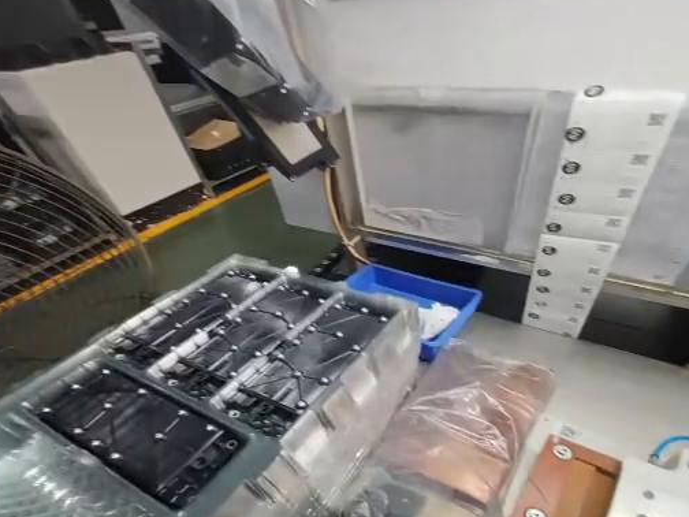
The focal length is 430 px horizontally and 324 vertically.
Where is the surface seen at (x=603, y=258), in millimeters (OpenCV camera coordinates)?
(339, 1, 556)

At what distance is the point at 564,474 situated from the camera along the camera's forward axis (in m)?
0.439

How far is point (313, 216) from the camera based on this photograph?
0.844 meters

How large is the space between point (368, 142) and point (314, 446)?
1.720 feet

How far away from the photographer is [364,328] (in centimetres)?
50.9

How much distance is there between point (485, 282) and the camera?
214.1cm

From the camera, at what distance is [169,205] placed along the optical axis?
2781 millimetres

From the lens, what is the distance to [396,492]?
1.595 ft

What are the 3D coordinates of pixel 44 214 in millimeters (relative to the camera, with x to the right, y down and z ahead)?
(-1469, -281, 2189)

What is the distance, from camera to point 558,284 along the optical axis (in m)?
0.628

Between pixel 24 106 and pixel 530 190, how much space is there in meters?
2.236

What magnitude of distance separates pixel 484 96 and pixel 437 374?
1.584 feet

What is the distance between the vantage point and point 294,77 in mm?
428

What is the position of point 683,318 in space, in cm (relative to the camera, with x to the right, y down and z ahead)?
(110.6, 26.0, 136.2)

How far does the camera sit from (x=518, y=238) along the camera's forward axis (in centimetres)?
61.6
